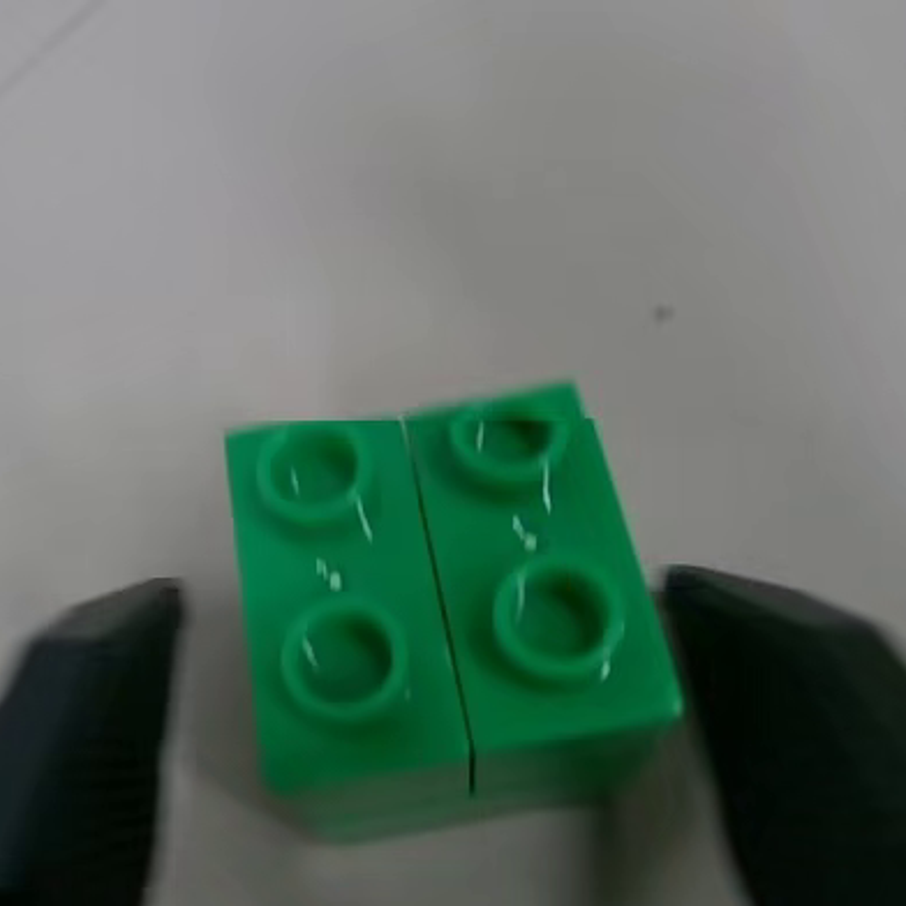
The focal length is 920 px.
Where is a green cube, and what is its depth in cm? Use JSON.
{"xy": [361, 733], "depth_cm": 7.9}
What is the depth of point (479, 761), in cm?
8.0
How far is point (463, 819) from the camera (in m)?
0.093
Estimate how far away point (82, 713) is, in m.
0.079
